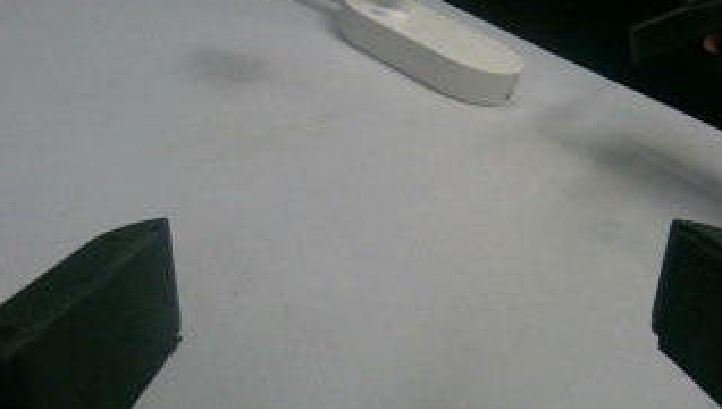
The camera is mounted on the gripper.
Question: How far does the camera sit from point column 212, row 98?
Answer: roughly 30.6 centimetres

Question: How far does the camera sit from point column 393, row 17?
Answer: roughly 42.8 centimetres

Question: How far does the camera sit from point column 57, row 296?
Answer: roughly 6.6 centimetres

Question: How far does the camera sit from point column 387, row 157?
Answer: roughly 30.2 centimetres

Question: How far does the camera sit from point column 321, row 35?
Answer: roughly 43.3 centimetres

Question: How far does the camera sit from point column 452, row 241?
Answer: roughly 25.6 centimetres

